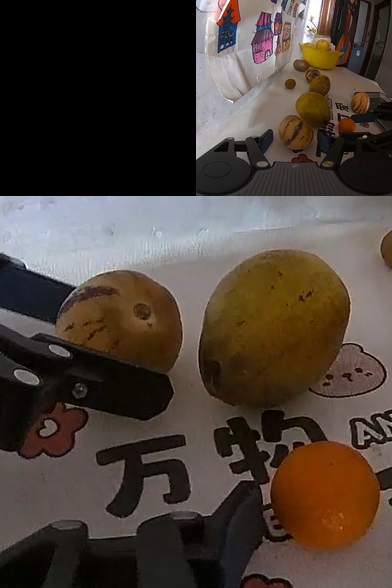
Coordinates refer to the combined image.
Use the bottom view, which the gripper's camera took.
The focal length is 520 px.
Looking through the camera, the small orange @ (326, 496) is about 14.9 centimetres away.
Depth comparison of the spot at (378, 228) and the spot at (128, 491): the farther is the spot at (378, 228).
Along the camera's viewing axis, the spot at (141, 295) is 20.0 centimetres out.
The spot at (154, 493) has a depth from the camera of 18.1 centimetres.
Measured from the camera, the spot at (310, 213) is 31.2 centimetres away.
